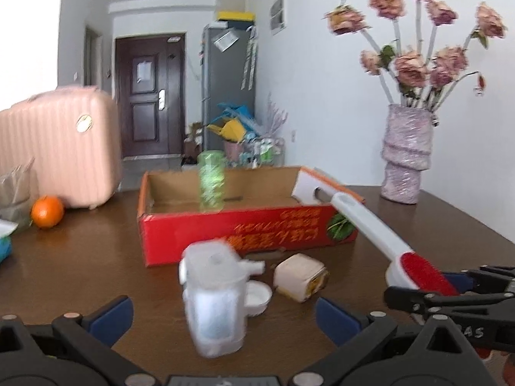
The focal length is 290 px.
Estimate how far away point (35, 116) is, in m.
0.437
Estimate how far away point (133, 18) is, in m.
3.622
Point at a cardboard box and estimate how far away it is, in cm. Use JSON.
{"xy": [272, 209], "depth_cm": 37.0}
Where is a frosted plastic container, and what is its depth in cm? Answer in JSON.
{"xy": [212, 273], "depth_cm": 21.9}
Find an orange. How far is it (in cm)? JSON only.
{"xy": [48, 209], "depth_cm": 45.2}
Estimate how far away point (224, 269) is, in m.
0.225
